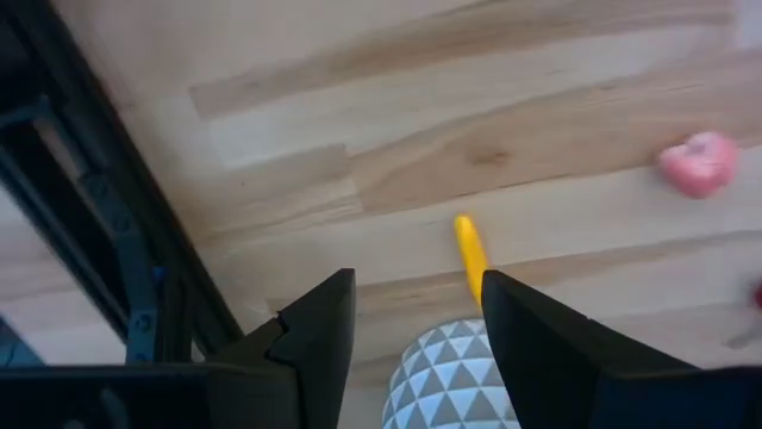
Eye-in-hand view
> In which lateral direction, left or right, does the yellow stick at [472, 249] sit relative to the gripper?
right
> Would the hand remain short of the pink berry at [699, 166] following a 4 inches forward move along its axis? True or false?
false
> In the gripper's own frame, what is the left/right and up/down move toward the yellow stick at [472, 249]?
right 1.4 inches / down 1.2 inches
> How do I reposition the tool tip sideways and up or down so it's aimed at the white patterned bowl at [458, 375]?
right 1.1 inches / down 3.4 inches
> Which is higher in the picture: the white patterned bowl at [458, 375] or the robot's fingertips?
the robot's fingertips
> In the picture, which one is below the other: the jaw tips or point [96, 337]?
point [96, 337]
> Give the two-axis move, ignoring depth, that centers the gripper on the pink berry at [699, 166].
right 4.8 inches / up 0.8 inches
